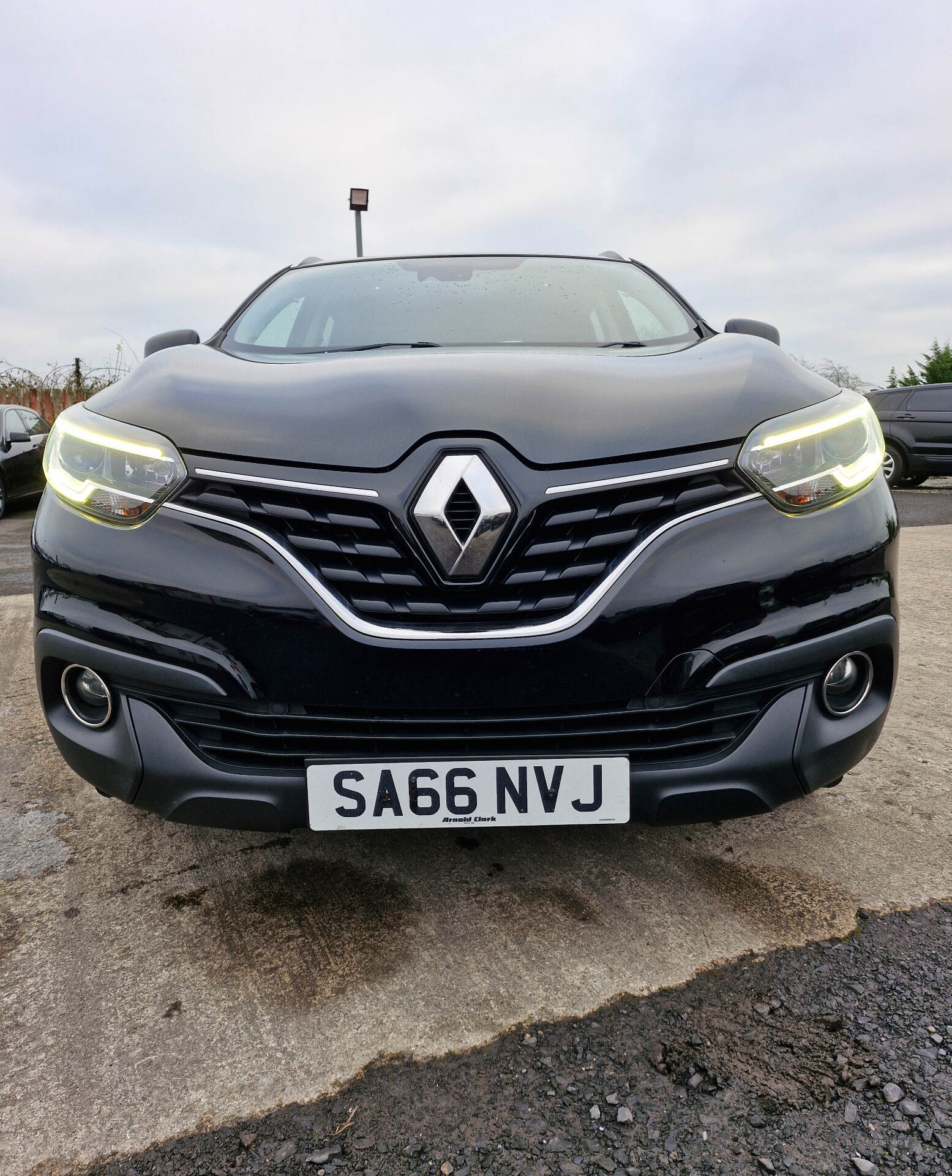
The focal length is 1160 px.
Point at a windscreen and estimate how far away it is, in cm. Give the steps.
Location: (460, 306)
Endpoints: (234, 323), (678, 302)
Span in pixels = √((678 - 234)² + (323 - 302)²) = 444 px
Actual span ≈ 120.9 cm
Depth = focal length · actual span / span in pixels = 1160 · 120.9 / 444 = 315.9 cm
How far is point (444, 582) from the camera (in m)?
2.011
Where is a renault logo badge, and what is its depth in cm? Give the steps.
Location: (462, 514)
Endpoints: (461, 453), (462, 577)
Span in pixels = √((462 - 461)² + (577 - 453)²) = 124 px
Actual span ≈ 21.7 cm
Depth = focal length · actual span / span in pixels = 1160 · 21.7 / 124 = 203.0 cm
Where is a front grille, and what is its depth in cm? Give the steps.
Location: (463, 731)
Endpoints: (186, 735), (750, 726)
Span in pixels = √((750 - 186)² + (735 - 726)²) = 564 px
Actual span ≈ 101.3 cm
Depth = focal length · actual span / span in pixels = 1160 · 101.3 / 564 = 208.3 cm
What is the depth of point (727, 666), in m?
2.060
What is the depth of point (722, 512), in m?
2.077
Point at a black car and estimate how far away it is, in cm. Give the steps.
Location: (468, 561)
Endpoints: (39, 567), (891, 549)
Span in pixels = √((891 - 39)² + (567 - 549)²) = 852 px
Actual span ≈ 154.1 cm
Depth = focal length · actual span / span in pixels = 1160 · 154.1 / 852 = 209.8 cm
